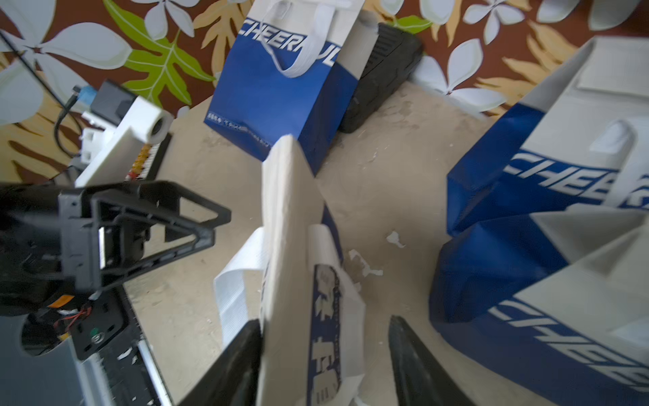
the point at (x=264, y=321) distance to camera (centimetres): 9.4
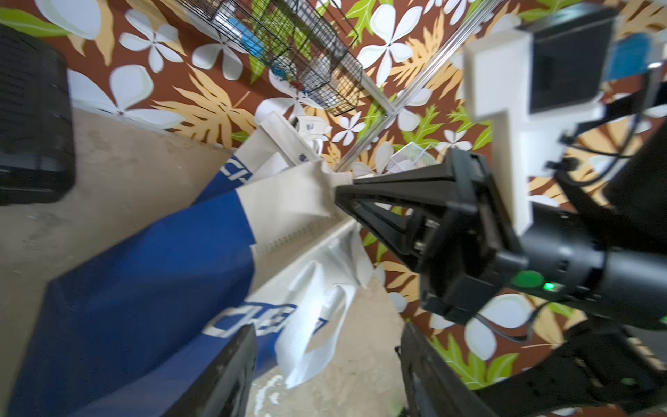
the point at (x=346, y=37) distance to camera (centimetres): 62.3
